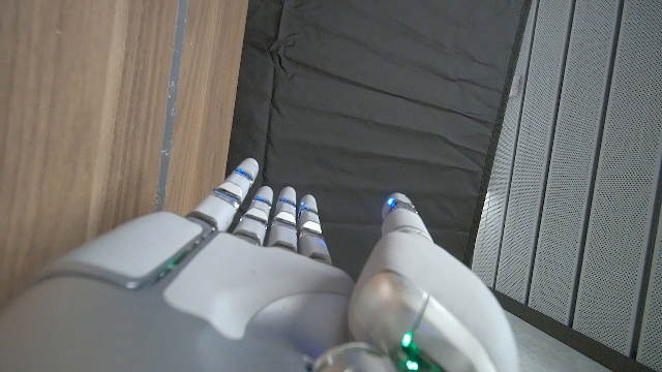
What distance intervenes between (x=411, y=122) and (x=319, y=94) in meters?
0.301

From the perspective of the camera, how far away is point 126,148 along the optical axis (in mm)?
176

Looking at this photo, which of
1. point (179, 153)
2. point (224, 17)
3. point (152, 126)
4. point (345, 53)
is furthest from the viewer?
point (345, 53)

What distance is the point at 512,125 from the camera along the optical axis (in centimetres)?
144.3

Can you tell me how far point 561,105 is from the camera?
120.5 centimetres

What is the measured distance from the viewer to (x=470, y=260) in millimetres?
841

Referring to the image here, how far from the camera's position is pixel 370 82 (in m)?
0.667

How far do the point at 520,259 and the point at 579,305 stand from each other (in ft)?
0.960

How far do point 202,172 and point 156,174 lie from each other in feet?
0.411

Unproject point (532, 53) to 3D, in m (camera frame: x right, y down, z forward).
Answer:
(1.226, -0.763, 1.366)

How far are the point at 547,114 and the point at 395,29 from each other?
117.3 cm

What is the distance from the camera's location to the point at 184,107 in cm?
26.0

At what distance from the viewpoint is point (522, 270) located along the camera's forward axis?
1.307 meters

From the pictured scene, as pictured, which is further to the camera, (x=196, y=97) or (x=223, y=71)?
(x=223, y=71)

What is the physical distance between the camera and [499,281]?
1.434 metres

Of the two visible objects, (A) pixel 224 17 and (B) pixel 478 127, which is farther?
(B) pixel 478 127

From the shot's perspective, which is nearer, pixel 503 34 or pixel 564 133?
pixel 503 34

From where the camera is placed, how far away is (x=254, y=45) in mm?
566

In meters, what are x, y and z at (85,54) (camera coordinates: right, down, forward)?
(-0.138, -0.073, 0.131)

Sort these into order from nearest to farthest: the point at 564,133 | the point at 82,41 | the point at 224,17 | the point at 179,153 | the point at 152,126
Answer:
the point at 82,41
the point at 152,126
the point at 179,153
the point at 224,17
the point at 564,133

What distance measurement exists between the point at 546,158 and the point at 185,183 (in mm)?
1685

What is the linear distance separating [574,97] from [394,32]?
1151 millimetres

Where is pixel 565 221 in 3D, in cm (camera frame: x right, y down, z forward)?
(119.3, 13.9, 114.5)
